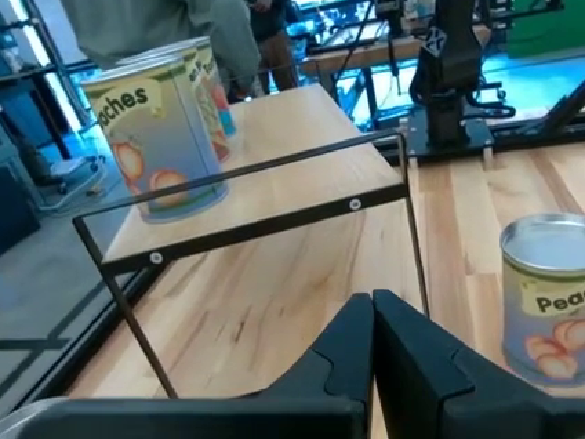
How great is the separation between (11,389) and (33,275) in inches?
38.84

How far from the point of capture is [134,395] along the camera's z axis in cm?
38.4

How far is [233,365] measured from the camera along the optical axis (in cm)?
38.8

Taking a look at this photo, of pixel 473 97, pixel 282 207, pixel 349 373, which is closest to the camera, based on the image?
pixel 349 373

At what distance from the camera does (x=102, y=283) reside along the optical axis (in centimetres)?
226.8

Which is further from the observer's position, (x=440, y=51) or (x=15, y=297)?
(x=15, y=297)

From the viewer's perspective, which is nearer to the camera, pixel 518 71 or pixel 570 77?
pixel 570 77

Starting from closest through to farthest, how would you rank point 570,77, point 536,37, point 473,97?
point 473,97 < point 570,77 < point 536,37

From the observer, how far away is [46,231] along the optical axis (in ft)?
10.318

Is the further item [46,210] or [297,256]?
[46,210]

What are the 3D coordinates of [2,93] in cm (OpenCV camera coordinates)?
(-223.3, -97.2, 363.5)

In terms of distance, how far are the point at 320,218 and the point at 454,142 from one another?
43.7cm

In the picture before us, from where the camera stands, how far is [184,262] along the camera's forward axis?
56.9cm

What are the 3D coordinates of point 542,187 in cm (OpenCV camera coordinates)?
(30.3, -3.9, 51.8)

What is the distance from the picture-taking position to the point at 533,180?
0.539 metres

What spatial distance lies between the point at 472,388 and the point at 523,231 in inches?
10.55

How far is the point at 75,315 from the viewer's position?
207.4 centimetres

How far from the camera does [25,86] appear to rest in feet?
12.321

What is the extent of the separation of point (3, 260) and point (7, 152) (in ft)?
2.838

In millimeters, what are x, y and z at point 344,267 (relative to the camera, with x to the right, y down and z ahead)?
(56, 51, 476)

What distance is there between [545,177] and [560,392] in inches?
13.26

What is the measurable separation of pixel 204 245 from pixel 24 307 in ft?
7.814

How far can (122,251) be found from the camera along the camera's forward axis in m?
0.292
